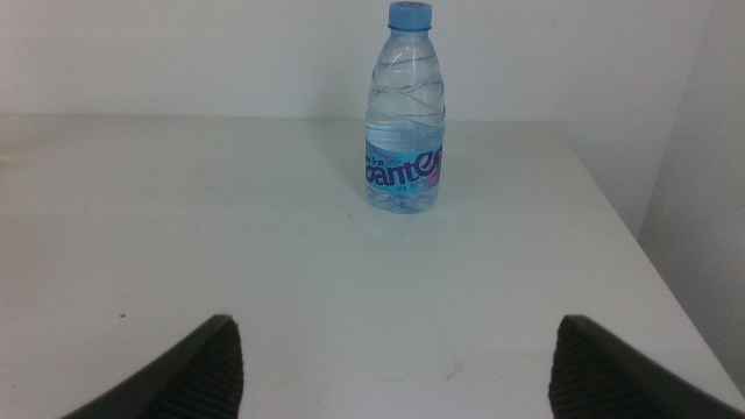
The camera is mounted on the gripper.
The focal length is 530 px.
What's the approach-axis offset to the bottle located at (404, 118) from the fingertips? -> 31.1 centimeters
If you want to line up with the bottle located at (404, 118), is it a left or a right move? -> Right
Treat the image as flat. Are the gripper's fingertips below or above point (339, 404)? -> Above
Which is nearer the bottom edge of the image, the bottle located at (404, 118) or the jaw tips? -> The jaw tips
